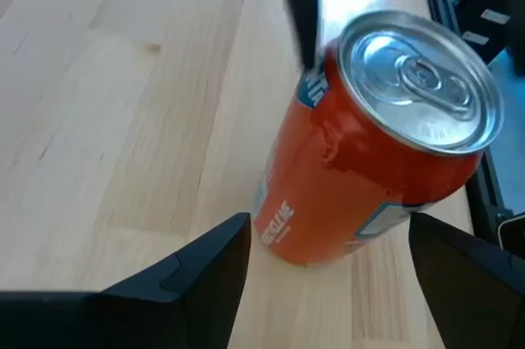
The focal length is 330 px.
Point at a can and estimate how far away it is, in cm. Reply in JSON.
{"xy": [390, 128], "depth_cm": 8.6}
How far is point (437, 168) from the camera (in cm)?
9.2
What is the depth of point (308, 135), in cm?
10.4
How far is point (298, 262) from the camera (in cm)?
17.5
